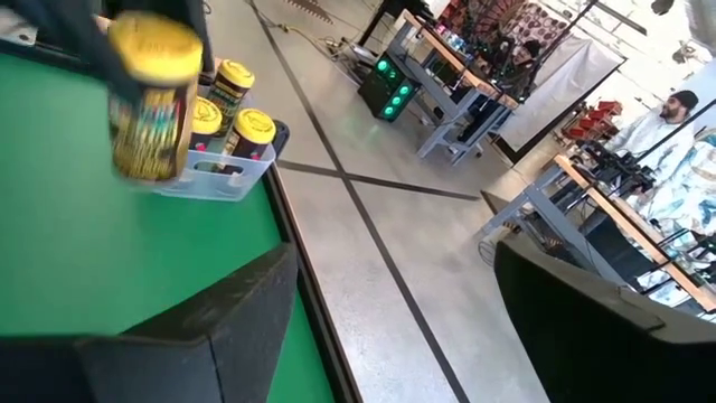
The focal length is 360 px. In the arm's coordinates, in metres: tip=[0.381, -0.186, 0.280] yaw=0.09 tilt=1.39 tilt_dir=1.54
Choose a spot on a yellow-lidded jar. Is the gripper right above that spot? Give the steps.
Yellow-lidded jar: pixel (158, 45)
Going straight down, the gripper lands: below the picture
Error right in the picture: about -0.125 m
Error up in the picture: about 0.138 m
Picture right, in the arm's axes = (cos(yaw), sin(yaw)) = (cos(0.09), sin(0.09)) = (0.996, 0.090)
Picture up, in the arm's axes = (-sin(yaw), cos(yaw)) = (-0.090, 0.996)
Move = error right * picture right + error up * picture up = -0.125 * (0.996, 0.090) + 0.138 * (-0.090, 0.996) = (-0.137, 0.126) m
Target = tip + move = (0.381, -0.186) + (-0.137, 0.126) = (0.244, -0.060) m
Length of the move = sqrt((-0.137)^2 + 0.126^2) = 0.186 m
Lined up (within 0.02 m)? 0.186 >= 0.02, so no
